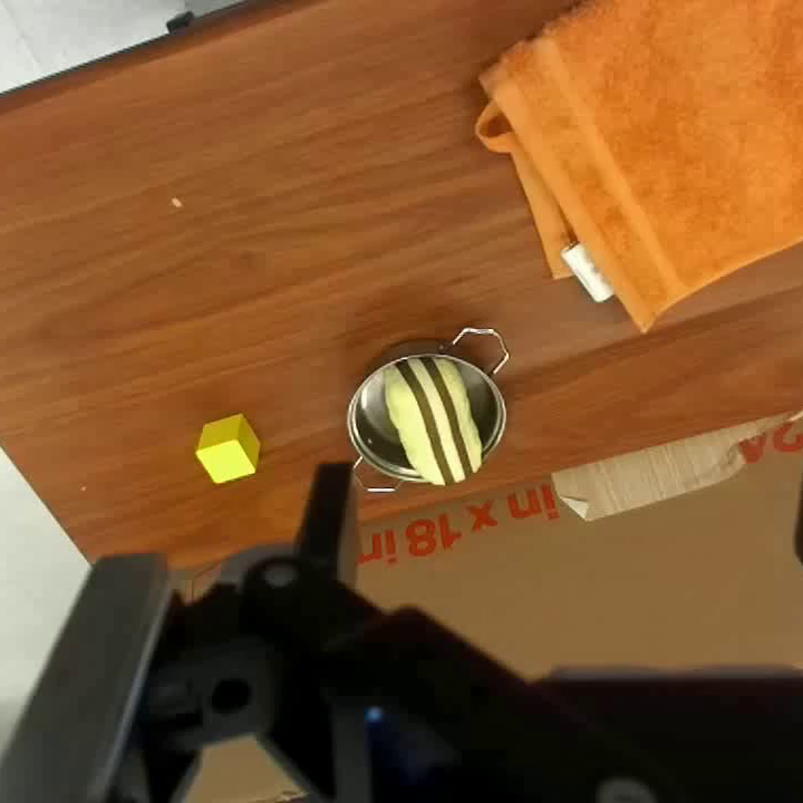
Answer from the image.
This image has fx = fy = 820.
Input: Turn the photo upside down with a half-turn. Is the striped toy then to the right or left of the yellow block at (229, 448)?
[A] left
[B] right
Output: A
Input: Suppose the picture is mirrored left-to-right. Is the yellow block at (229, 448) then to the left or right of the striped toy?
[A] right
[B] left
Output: A
